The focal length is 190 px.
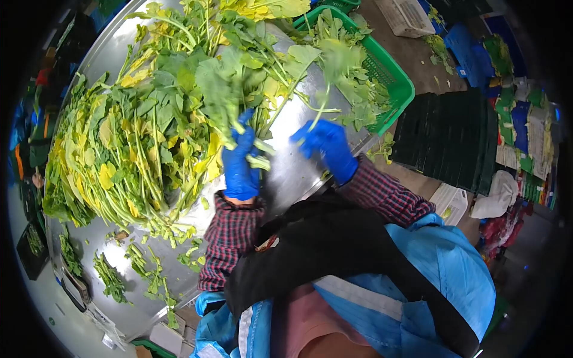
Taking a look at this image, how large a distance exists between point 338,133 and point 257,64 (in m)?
0.271

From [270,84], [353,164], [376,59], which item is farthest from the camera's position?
[376,59]

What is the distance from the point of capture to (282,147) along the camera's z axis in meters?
0.478

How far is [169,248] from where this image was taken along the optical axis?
1.659 feet

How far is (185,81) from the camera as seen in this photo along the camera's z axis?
0.335 meters

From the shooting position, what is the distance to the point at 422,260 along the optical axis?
0.452 feet

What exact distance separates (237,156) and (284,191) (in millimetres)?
241

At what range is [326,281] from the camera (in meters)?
0.151

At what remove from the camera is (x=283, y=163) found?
49.2 centimetres

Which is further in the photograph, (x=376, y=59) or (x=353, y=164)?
(x=376, y=59)

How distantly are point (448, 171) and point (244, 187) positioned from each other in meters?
1.109

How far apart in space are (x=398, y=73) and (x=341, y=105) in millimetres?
466

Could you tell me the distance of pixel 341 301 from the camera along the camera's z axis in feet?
0.431

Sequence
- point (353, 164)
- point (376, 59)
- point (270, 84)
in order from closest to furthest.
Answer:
point (353, 164), point (270, 84), point (376, 59)

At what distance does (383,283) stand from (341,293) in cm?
4.8

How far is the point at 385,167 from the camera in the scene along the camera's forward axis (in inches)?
54.46

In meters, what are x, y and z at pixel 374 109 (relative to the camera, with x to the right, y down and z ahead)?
(0.413, -0.333, 0.760)

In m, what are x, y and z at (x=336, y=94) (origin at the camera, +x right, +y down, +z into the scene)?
(0.139, -0.240, 0.471)

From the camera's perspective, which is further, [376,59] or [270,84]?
[376,59]

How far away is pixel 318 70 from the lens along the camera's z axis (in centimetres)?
45.9

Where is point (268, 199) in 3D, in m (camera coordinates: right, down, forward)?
(-0.051, 0.057, 0.519)

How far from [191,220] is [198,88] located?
0.367 metres
